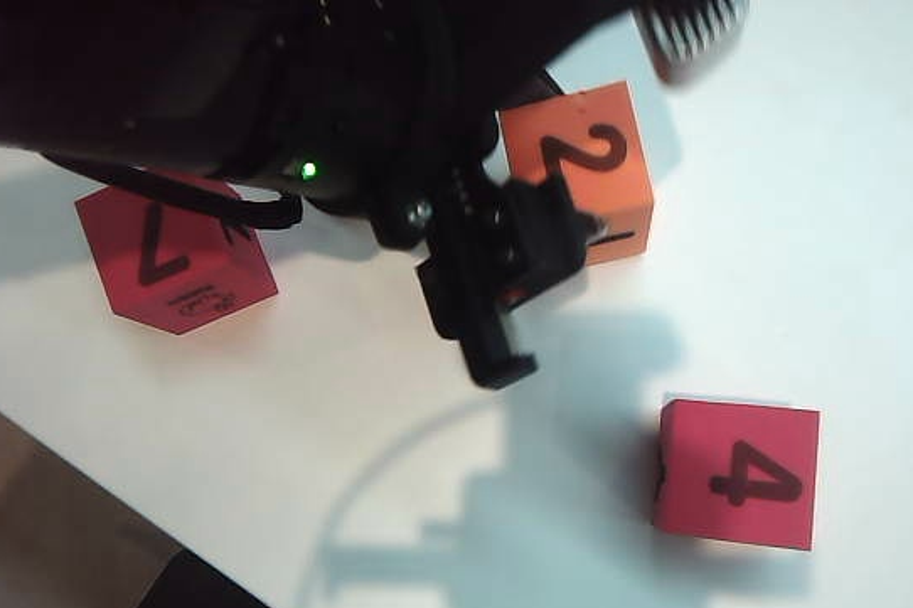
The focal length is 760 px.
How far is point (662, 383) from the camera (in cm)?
32.8
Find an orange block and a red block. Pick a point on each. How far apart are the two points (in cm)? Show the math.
Orange block: pixel (580, 135), depth ≈ 28.5 cm
Red block: pixel (740, 462), depth ≈ 27.3 cm
Gap in the image plane ≈ 13.3 cm
Depth gap = 28.5 - 27.3 = 1.2 cm
Distance = √(gap in the image plane² + depth gap²) = √(13.3² + 1.2²) = 13.4 cm
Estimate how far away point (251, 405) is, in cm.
34.6
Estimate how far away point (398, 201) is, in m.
0.207
